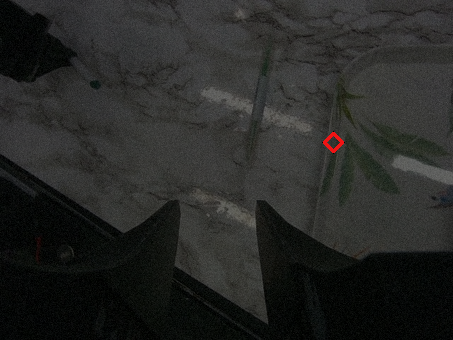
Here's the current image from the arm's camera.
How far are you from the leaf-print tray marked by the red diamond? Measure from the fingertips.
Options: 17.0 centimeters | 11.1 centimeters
17.0 centimeters
